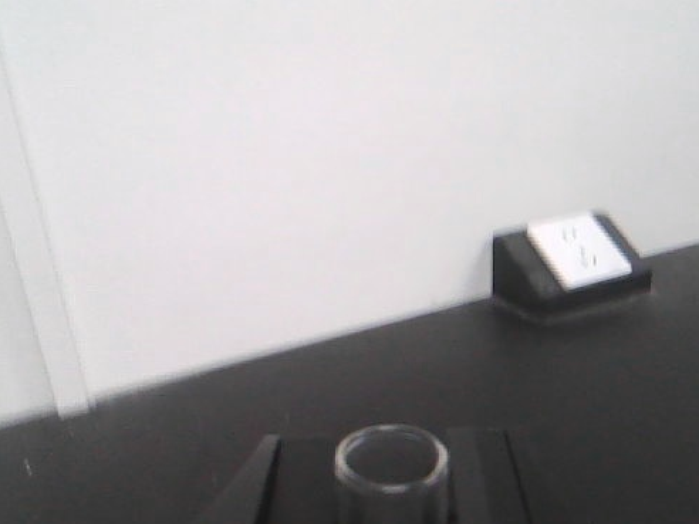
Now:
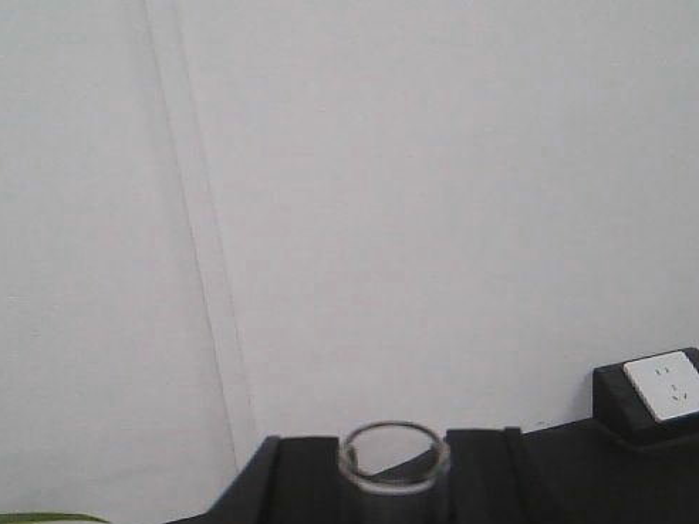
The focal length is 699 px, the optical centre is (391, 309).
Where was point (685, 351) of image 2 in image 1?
[593, 213]
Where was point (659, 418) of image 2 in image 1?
[568, 287]
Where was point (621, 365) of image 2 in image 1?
[524, 231]
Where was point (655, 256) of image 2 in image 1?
[561, 100]
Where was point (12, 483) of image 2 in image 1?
out of view
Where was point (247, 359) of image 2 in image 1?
[44, 209]
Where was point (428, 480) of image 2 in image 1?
on the gripper
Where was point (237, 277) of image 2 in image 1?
[20, 86]
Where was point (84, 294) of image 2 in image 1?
out of view
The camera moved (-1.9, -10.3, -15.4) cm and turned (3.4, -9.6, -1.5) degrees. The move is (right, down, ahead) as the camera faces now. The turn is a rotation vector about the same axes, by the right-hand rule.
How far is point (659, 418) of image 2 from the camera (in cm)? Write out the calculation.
Same point in image 1: (568, 287)
Lens distortion: small
Without the rotation = (568, 287) rotated by (-3.4, 9.6, 1.5) degrees = (699, 335)
Shift in y = 335 − 418 = -83 px
Pixels from centre = 335 − 309 = 26 px
Depth = (focal length × move down − pixels from centre × move ahead) / shift = (699 × (-10.3) − 26 × (-15.4)) / (-83) = (-7199.7 − (-400.4)) / (-83) = -6799.3 / (-83) = 81.9 cm
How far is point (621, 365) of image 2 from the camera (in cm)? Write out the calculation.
Same point in image 1: (524, 231)
Lens distortion: small
Without the rotation = (524, 231) rotated by (-3.4, 9.6, 1.5) degrees = (651, 275)
Shift in y = 275 − 365 = -90 px
Pixels from centre = 275 − 309 = -34 px
Depth = (focal length × move down − pixels from centre × move ahead) / shift = (699 × (-10.3) − (-34) × (-15.4)) / (-90) = (-7199.7 − 523.6) / (-90) = -7723.3 / (-90) = 85.8 cm
